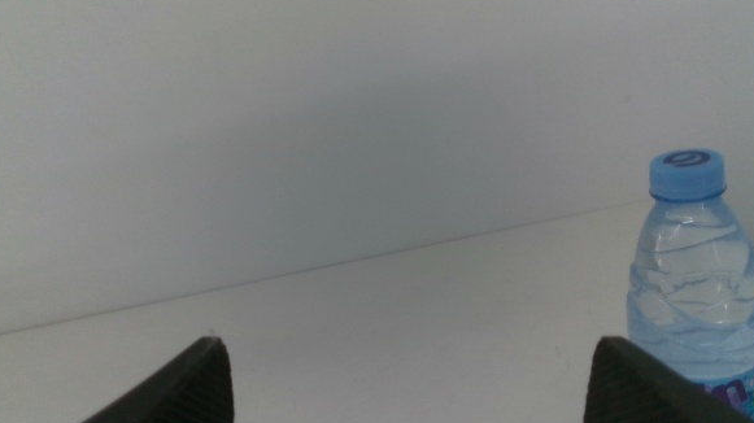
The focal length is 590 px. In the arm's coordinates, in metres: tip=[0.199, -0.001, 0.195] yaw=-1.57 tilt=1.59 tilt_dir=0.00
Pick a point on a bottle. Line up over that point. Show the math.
Bottle: pixel (697, 323)
Where the gripper would land: below the image
Gap right in the image ≈ 0.121 m
Gap up in the image ≈ 0.146 m
Image right, in the arm's axes = (cos(yaw), sin(yaw)) = (cos(-1.57), sin(-1.57)) = (0.001, -1.000)
Image up, in the arm's axes = (-sin(yaw), cos(yaw)) = (1.000, 0.001)
Move = gap right × image right + gap up × image up = 0.121 × (0.001, -1.000) + 0.146 × (1.000, 0.001) = (0.146, -0.121) m
Target = tip + move = (0.199, -0.001) + (0.146, -0.121) = (0.345, -0.122) m
Length of the move = √(0.146² + (-0.121)²) = 0.190 m
Already lined up (within 0.02 m)? 0.190 ≥ 0.02, so no
